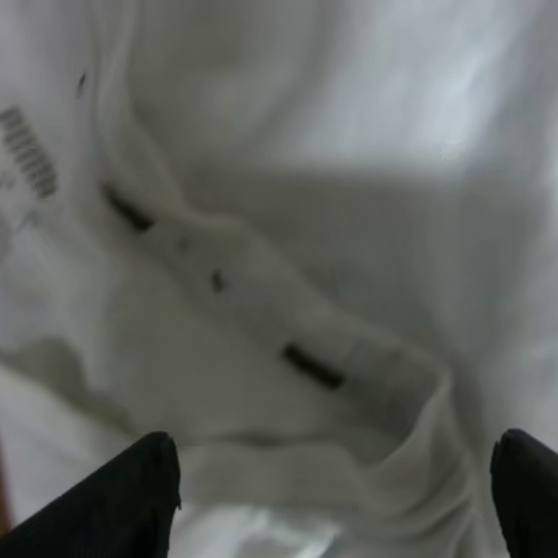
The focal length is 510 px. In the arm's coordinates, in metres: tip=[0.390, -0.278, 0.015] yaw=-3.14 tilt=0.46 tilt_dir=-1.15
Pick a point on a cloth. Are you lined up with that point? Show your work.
Cloth: pixel (479, 196)
Going straight down, the gripper lands at: (348, 426)
Error right in the picture: about 0.028 m
Error up in the picture: about 0.051 m
Picture right, in the arm's axes = (cos(yaw), sin(yaw)) = (cos(-3.14), sin(-3.14)) = (-1.000, -0.002)
Picture up, in the arm's axes = (-sin(yaw), cos(yaw)) = (0.002, -1.000)
Move = error right * picture right + error up * picture up = 0.028 * (-1.000, -0.002) + 0.051 * (0.002, -1.000) = (-0.028, -0.051) m
New position = tip + move = (0.390, -0.278) + (-0.028, -0.051) = (0.362, -0.329) m
Length of the move = sqrt((-0.028)^2 + (-0.051)^2) = 0.058 m
Lined up (within 0.02 m)? 0.058 >= 0.02, so no
